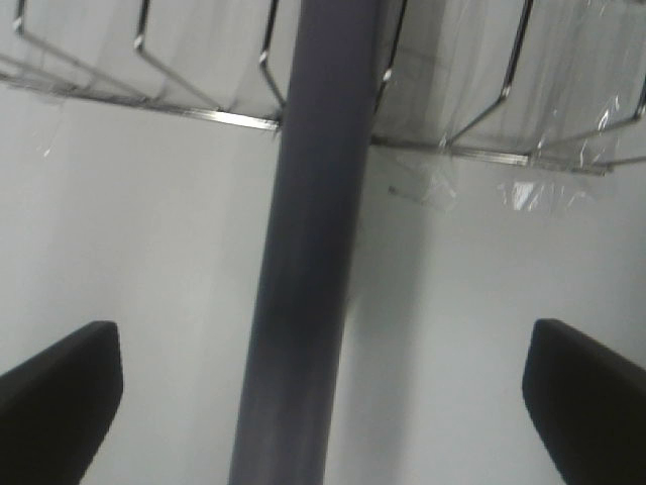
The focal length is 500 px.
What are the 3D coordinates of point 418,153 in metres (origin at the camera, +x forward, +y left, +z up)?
(0.249, -0.047, 0.035)

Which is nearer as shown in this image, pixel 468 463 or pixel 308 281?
pixel 308 281

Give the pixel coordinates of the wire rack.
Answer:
(203,111)

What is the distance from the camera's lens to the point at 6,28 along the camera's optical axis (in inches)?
10.03

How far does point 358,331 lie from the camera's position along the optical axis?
26.1 cm

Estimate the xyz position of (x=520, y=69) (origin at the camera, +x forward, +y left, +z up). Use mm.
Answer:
(241, -93, 74)

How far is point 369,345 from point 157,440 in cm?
12.7

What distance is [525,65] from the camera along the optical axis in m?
0.241

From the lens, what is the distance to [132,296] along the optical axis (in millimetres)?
268

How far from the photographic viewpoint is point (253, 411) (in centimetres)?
15.2

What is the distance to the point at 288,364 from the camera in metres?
0.149

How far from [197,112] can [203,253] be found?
72 millimetres

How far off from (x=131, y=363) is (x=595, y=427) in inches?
9.32

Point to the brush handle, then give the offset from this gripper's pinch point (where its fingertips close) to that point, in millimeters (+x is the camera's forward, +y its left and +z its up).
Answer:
[309,253], offset (38, 5, 22)

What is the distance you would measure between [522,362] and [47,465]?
0.224 metres

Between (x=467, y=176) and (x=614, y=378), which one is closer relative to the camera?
(x=614, y=378)

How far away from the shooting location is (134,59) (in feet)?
0.831

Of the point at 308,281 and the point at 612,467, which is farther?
the point at 308,281

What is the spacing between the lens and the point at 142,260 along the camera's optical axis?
0.871 feet
